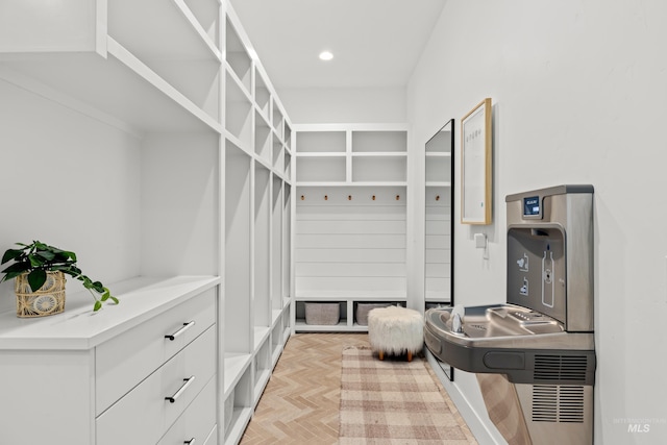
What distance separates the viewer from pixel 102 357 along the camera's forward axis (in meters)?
1.04

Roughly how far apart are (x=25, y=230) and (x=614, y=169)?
6.18 ft

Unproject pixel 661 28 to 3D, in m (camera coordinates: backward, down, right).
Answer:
(-1.02, -0.50, 0.85)

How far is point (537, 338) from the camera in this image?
1364 mm

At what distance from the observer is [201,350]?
1741 mm

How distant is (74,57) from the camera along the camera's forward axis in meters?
1.03

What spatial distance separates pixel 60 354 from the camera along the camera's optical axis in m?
0.97

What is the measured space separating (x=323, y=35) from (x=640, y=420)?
346 cm

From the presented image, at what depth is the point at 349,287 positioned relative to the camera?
4.84 metres

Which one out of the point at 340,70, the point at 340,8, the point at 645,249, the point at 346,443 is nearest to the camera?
the point at 645,249

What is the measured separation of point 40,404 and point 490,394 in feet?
5.20

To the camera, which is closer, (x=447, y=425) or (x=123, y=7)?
(x=123, y=7)

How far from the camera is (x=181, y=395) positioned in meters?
1.53

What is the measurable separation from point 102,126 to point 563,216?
1878mm

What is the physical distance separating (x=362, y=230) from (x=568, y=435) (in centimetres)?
357

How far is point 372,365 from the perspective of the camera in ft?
11.6

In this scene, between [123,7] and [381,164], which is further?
[381,164]

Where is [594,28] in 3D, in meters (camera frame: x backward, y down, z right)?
(-1.28, -0.63, 0.85)

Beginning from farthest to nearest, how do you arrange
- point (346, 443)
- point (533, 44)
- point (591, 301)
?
1. point (346, 443)
2. point (533, 44)
3. point (591, 301)

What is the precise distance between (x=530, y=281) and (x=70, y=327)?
1.63 meters

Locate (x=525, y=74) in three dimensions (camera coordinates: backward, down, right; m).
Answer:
(-1.77, -0.67, 0.87)

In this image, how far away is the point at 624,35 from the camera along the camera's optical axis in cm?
114

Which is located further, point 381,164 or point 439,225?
point 381,164
